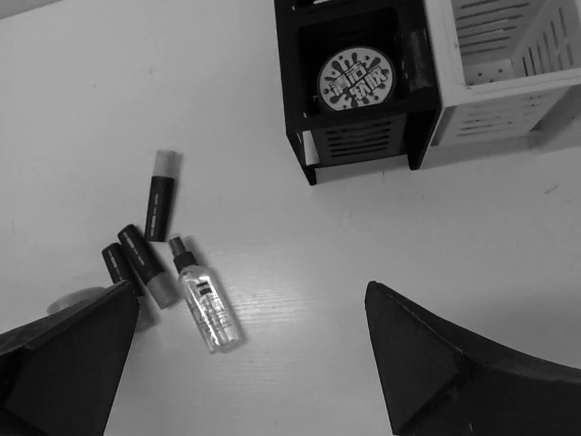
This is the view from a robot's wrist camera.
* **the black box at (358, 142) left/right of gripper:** Right.
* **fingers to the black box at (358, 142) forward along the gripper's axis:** 200 millimeters.
